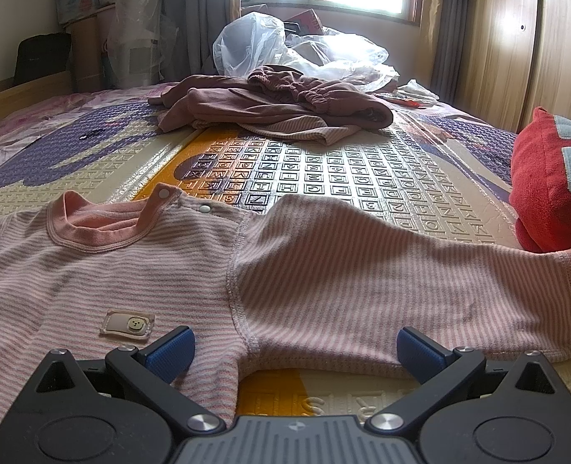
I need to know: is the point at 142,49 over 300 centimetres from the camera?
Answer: nope
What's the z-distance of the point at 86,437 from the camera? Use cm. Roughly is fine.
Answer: 4 centimetres, roughly.
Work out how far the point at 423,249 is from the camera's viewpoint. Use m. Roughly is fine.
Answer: The point at 423,249 sits about 0.21 metres away.
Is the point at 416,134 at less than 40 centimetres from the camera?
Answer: nope
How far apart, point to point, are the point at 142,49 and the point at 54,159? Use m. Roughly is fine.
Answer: It comes to 1.27 metres.
